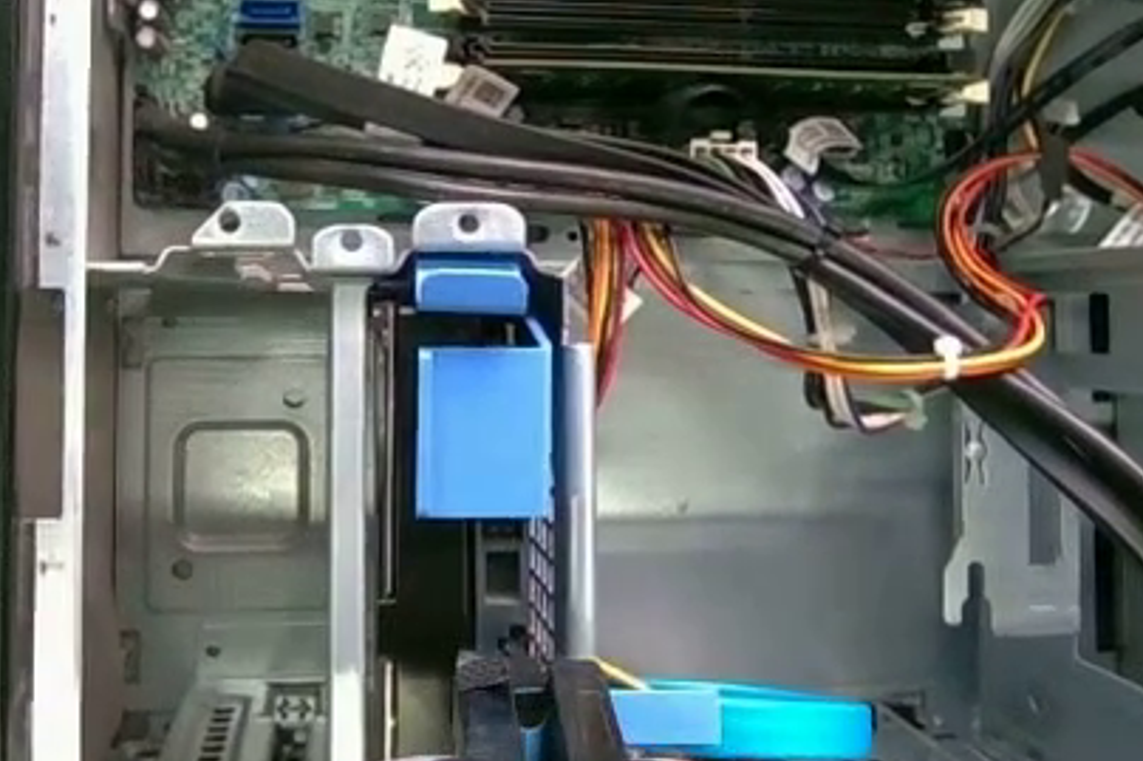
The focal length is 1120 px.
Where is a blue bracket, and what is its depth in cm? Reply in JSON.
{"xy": [694, 717], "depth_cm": 15.8}
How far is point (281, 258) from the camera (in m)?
0.181
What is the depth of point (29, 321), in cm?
15.2
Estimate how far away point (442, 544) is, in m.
0.173
